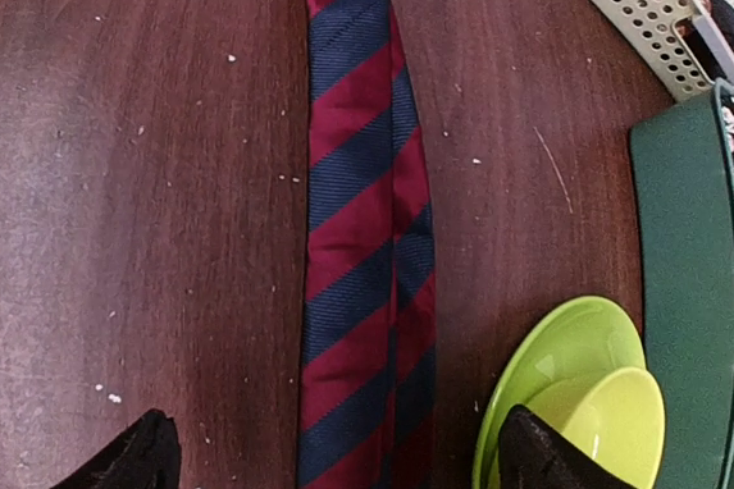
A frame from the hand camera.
In the tool frame, the dark green divided tray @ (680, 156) is offset from the fingertips by 224 millimetres to the right, 29 millimetres up and 149 millimetres forward.
From the end effector fingertips to the lime-green plate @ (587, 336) it is 188 millimetres.
